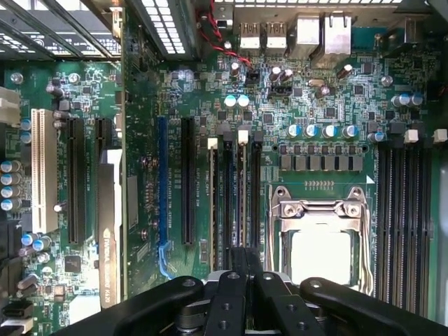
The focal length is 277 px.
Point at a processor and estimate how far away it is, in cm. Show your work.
Pixel: (320, 256)
Edges: (291, 257), (350, 257)
Apparent span = 350 - 291 = 59 px
Real span ~ 4.3 cm
Distance from the camera = focal length * real span / apparent span = 277 * 4.3 / 59 = 20.2 cm
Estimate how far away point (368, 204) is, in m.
0.203
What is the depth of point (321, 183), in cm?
20.2
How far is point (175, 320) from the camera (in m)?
0.095
